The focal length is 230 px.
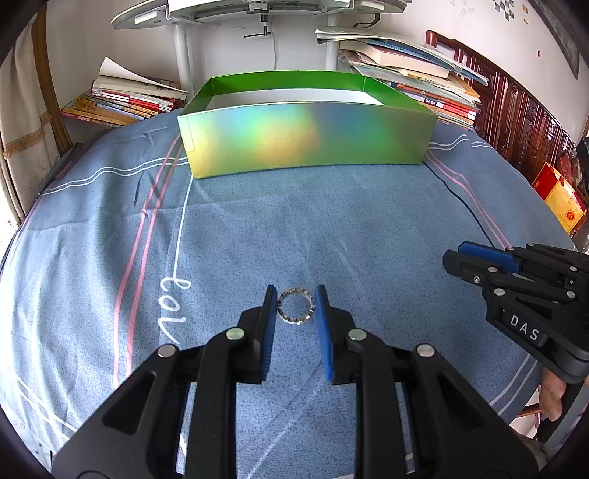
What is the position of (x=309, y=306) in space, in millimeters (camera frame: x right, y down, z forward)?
(9, 45, 135)

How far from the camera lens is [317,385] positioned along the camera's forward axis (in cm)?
10.3

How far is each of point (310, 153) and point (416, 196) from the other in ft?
0.389

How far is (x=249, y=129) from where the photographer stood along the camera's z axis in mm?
187

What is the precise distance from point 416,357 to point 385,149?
223 mm

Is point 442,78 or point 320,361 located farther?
point 442,78

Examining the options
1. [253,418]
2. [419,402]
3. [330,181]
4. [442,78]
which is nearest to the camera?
[419,402]

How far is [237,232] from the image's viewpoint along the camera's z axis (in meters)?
0.172

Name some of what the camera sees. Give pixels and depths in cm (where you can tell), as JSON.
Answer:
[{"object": "blue bedsheet", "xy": [331, 228], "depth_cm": 17.8}, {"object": "carved wooden headboard", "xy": [522, 122]}, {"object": "green holographic box", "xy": [305, 136], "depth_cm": 20.2}, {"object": "white table stand", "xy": [183, 58], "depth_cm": 34.6}, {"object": "silver sparkly bracelet", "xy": [296, 304]}]

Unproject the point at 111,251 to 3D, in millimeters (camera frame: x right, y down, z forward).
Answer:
(-163, 15, 154)

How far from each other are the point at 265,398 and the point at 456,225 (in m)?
0.219

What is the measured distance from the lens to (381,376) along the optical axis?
5.5 centimetres

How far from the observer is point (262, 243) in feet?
0.549

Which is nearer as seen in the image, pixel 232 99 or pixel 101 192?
pixel 101 192

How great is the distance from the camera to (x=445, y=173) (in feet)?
0.802

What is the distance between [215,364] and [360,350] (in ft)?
0.162

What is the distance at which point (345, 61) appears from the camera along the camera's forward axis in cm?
35.5

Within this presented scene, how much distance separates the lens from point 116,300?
126mm
